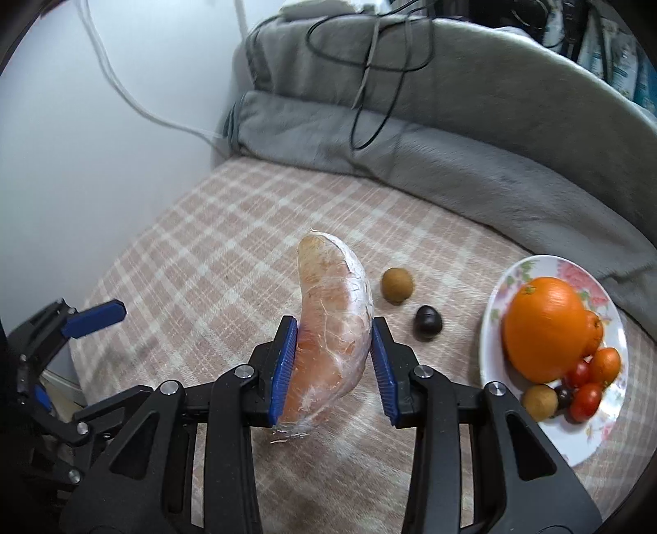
[INFO] real distance the dark round fruit @ (428, 323) to point (233, 65): 448 mm.
[INFO] real distance the plastic-wrapped pomelo wedge @ (332, 324) to the checked blanket @ (214, 255): 186 mm.
[INFO] real distance the flowered plate @ (497, 299) to the small brown fruit @ (397, 285): 77 mm.
